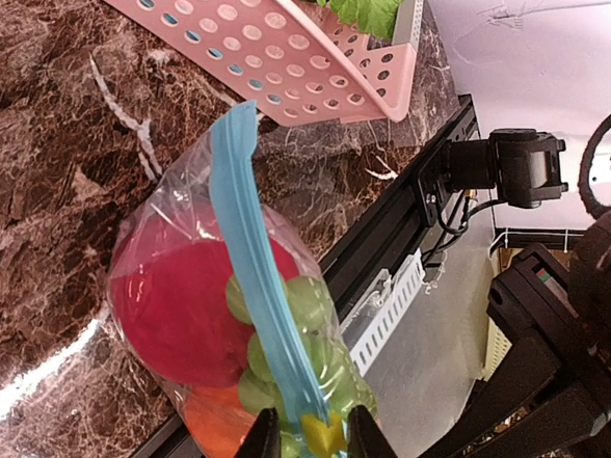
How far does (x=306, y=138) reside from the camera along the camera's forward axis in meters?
0.25

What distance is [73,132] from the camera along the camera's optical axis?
134 millimetres

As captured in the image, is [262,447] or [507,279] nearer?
[262,447]

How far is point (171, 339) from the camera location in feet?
0.39

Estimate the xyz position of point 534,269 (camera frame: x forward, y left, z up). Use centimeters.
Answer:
(11.9, -9.0, -1.6)

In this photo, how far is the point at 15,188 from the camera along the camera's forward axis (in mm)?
116

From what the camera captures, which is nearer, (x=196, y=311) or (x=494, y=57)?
(x=196, y=311)

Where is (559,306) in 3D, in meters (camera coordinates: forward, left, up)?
(0.104, -0.092, -0.028)

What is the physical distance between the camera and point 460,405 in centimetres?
56.0

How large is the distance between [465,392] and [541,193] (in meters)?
0.42

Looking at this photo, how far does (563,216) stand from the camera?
1.815ft

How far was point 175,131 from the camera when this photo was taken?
174 mm

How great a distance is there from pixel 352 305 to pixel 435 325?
19.7 cm

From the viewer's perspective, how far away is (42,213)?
0.12m

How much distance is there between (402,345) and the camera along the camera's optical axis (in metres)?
0.36

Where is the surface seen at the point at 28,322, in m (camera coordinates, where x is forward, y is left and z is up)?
(0.119, 0.121, -0.040)

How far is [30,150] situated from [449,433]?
0.655 feet

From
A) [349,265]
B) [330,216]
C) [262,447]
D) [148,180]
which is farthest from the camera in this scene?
[349,265]

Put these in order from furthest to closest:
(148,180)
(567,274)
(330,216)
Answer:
(330,216) > (148,180) > (567,274)

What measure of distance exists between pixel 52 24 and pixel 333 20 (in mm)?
199

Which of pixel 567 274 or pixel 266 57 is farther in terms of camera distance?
pixel 266 57

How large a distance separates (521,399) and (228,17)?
0.607ft

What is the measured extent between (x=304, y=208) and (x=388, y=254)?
0.12m
